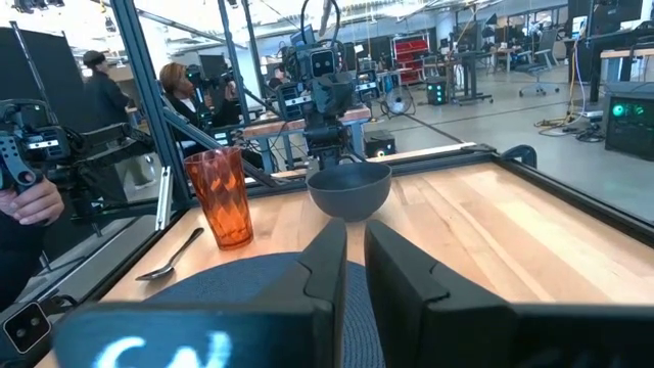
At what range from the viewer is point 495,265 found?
1.315 feet

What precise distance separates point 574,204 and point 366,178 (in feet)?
1.113

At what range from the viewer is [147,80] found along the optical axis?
0.685m

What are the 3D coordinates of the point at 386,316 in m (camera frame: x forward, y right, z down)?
(0.086, 0.016, 0.035)

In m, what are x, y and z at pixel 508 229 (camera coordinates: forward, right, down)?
(0.472, 0.262, 0.071)

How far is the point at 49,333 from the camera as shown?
0.393 metres

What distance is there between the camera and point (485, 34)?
13.503ft

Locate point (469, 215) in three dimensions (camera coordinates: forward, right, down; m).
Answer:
(0.529, 0.231, 0.056)

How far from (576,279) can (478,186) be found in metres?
0.288

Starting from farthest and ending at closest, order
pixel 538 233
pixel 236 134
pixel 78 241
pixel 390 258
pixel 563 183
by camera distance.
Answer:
pixel 78 241
pixel 236 134
pixel 563 183
pixel 538 233
pixel 390 258

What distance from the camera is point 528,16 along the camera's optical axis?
4.062 m

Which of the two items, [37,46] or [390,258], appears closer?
[390,258]

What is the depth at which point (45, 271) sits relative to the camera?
2064 millimetres

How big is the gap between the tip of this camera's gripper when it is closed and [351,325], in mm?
267

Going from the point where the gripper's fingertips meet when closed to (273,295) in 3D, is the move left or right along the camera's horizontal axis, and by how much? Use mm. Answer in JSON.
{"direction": "left", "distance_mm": 20}

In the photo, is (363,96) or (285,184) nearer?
(363,96)

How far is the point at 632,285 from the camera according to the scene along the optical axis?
0.333 metres

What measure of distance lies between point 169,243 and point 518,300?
555mm

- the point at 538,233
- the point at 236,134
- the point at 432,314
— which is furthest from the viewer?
the point at 236,134

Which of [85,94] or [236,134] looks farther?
[85,94]

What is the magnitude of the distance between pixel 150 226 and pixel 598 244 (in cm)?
76.3

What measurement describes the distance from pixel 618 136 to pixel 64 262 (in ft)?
13.334

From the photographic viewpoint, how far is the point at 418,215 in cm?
55.7

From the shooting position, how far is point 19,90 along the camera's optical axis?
2029mm

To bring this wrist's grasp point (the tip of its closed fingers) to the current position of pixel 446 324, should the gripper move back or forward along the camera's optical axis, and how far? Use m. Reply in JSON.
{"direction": "back", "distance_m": 0.056}

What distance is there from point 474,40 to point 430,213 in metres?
4.341

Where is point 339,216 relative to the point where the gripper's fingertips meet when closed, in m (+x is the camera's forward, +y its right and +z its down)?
(0.458, 0.015, 0.043)
